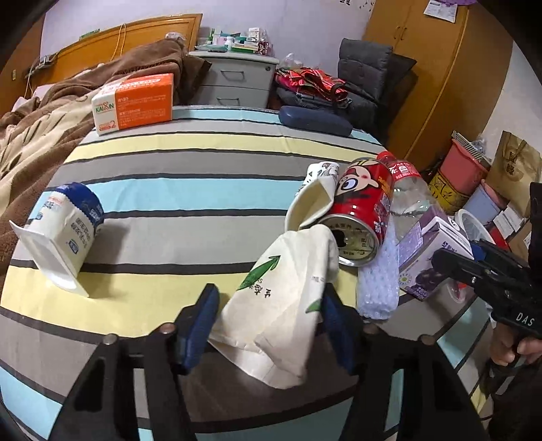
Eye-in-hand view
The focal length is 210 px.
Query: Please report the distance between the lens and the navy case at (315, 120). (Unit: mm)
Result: approx. 313 mm
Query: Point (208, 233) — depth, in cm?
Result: approx. 15.3 cm
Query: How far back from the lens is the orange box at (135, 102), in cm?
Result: approx. 20.4 cm
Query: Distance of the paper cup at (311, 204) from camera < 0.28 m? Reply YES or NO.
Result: YES
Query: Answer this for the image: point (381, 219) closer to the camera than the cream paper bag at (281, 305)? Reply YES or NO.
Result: NO
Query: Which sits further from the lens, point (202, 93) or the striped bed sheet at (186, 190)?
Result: point (202, 93)
